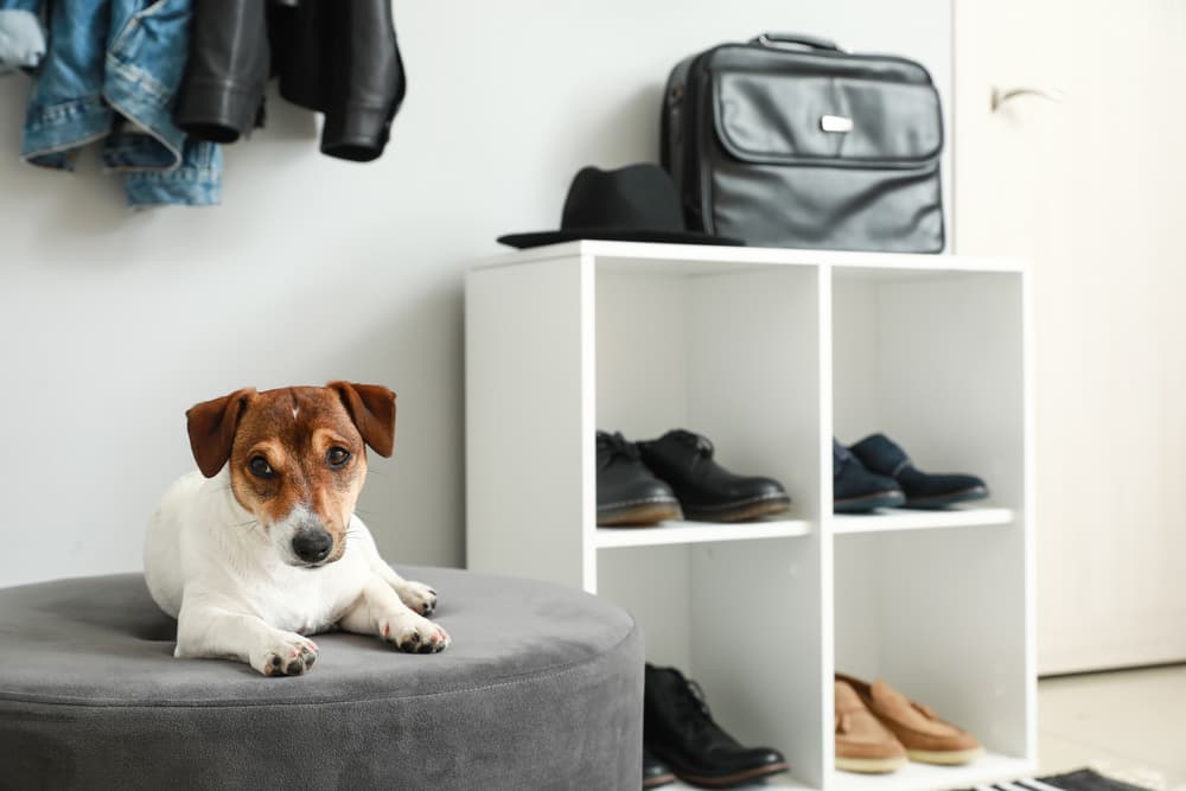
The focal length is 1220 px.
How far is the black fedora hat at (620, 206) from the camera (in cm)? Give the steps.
Edges: (502, 244), (739, 241)
Actual size parallel to the image plane ≈ 35.7 cm
Apparent size = √((739 − 502)² + (244 − 241)²) = 237 px
Depth = focal length × actual size / apparent size = 1220 × 35.7 / 237 = 183.8 cm
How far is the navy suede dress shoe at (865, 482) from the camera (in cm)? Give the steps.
Edges: (836, 438), (836, 513)
Actual size parallel to the image plane ≈ 11.6 cm
Apparent size = 513 − 438 = 75 px
Depth = focal length × actual size / apparent size = 1220 × 11.6 / 75 = 188.7 cm
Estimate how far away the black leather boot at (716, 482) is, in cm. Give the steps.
Edges: (638, 441), (765, 518)
Actual size parallel to the image plane ≈ 21.9 cm
Apparent size = √((765 − 638)² + (518 − 441)²) = 149 px
Depth = focal length × actual size / apparent size = 1220 × 21.9 / 149 = 179.3 cm
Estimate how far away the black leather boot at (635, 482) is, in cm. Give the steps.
Edges: (619, 432), (619, 527)
Actual size parallel to the image plane ≈ 13.2 cm
Apparent size = 527 − 432 = 95 px
Depth = focal length × actual size / apparent size = 1220 × 13.2 / 95 = 169.5 cm
